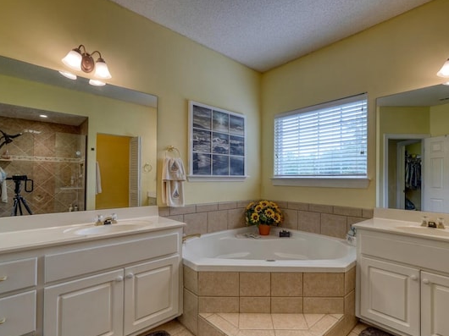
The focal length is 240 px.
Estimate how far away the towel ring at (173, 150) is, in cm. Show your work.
Edges: (164, 149), (180, 154)
Physical size ≈ 16.2 cm
Size in pixels = √((180 - 164)² + (154 - 149)²) = 17 px
Depth = focal length × physical size / size in pixels = 240 × 16.2 / 17 = 228.7 cm
